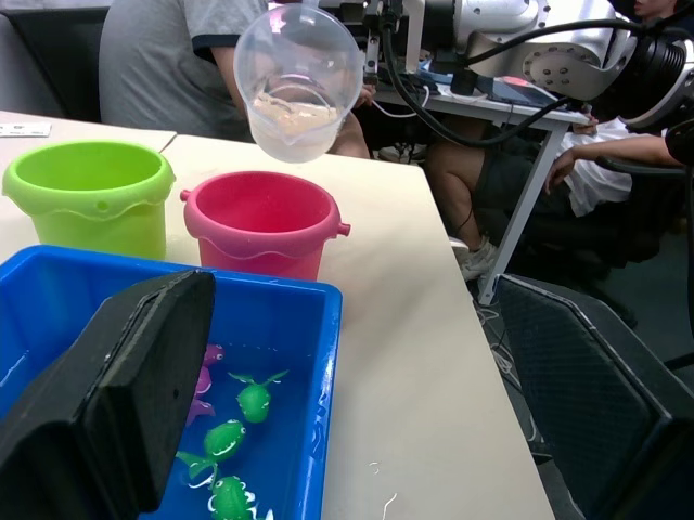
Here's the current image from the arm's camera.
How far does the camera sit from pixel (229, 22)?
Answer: About 0.775 metres.
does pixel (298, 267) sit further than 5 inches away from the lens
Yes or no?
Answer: Yes.
